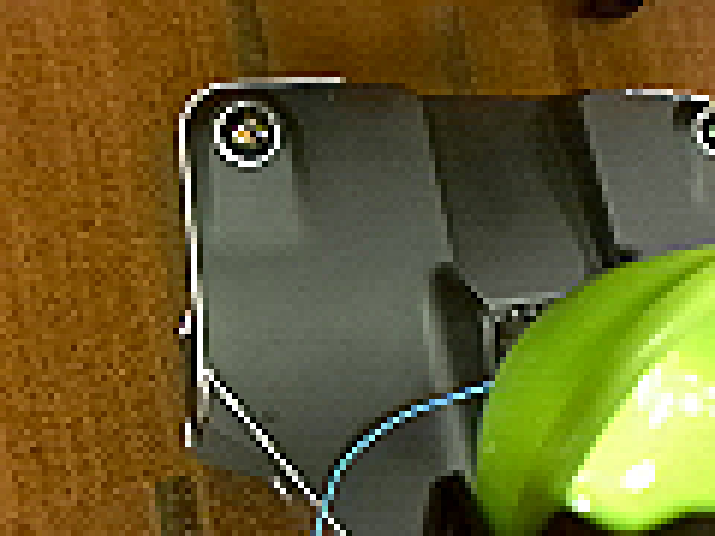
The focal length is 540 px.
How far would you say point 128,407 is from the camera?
27.34 inches

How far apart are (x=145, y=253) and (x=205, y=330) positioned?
0.321 m

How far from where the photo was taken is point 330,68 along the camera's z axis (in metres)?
0.803

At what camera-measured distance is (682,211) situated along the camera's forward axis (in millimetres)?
599

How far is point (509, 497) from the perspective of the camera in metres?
0.122

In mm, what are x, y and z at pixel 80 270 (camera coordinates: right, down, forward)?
(-345, 4, 696)

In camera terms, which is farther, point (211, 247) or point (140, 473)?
point (140, 473)

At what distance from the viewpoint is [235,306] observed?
0.450 meters

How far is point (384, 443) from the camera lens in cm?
45.4

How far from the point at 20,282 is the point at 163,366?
19.6 centimetres

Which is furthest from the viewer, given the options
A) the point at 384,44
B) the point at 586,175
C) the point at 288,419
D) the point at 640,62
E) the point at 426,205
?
the point at 640,62

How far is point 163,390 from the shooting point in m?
0.705

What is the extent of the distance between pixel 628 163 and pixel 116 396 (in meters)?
0.672

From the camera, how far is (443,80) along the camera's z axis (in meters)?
0.856

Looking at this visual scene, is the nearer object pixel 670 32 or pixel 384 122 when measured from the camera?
pixel 384 122

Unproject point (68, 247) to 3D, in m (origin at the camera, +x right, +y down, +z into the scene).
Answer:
(-0.359, -0.026, 0.695)

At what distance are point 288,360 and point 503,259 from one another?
0.806ft

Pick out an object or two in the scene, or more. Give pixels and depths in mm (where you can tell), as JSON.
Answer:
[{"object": "green bowl", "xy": [694, 390]}, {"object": "wooden floor", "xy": [20, 288], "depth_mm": 680}]
